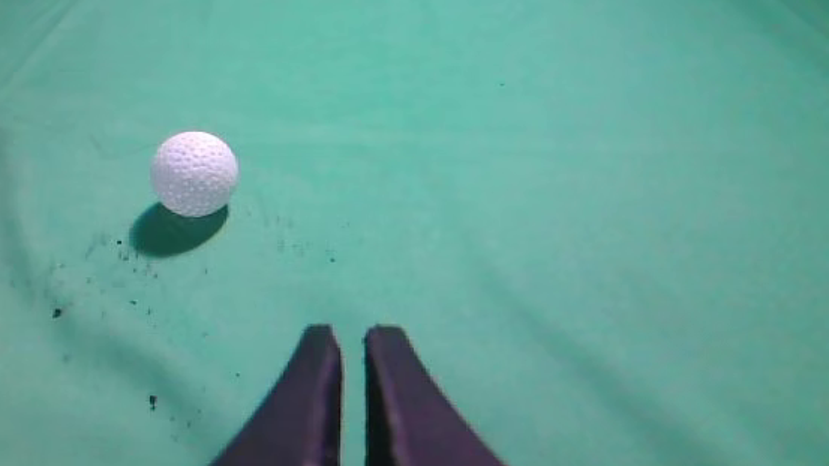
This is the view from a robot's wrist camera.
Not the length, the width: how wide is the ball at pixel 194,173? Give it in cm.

3.7

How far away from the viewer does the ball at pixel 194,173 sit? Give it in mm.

321

